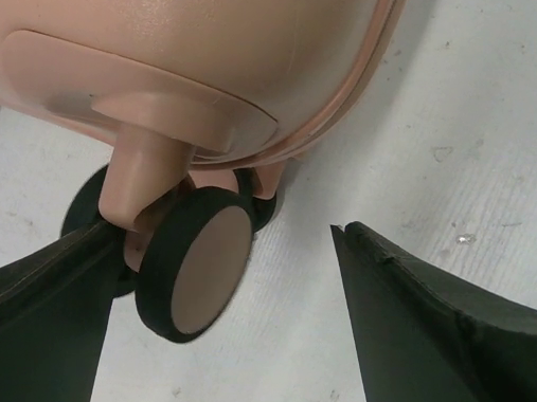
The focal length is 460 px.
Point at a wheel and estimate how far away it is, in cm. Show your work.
Location: (204, 261)
Opposite edges: (158, 334), (229, 191)
Span in pixels = √((229 - 158)² + (334 - 191)²) = 160 px
True span ≈ 5.0 cm
Depth = focal length × true span / span in pixels = 460 × 5.0 / 160 = 14.4 cm
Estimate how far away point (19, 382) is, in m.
0.085
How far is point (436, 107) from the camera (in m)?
0.308
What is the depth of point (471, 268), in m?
0.302
